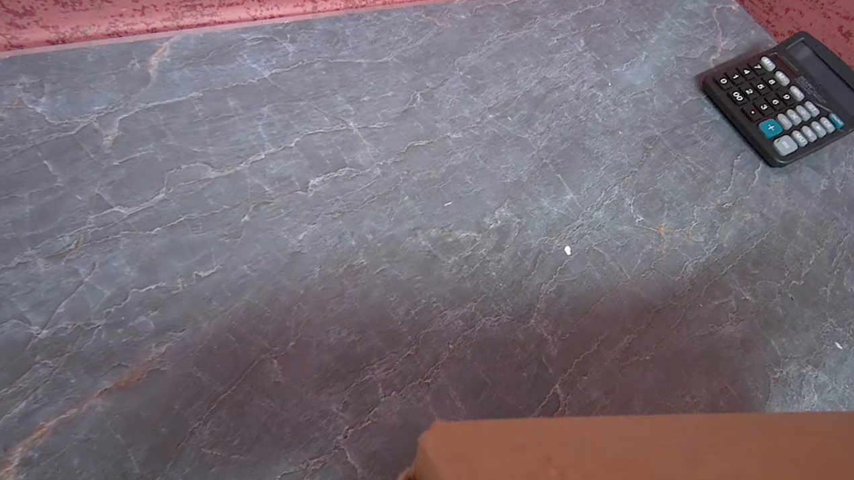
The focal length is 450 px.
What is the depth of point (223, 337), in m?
0.267
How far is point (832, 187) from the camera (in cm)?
45.7
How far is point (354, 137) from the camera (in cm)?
35.6
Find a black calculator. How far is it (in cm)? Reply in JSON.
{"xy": [791, 94], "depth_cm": 47.3}
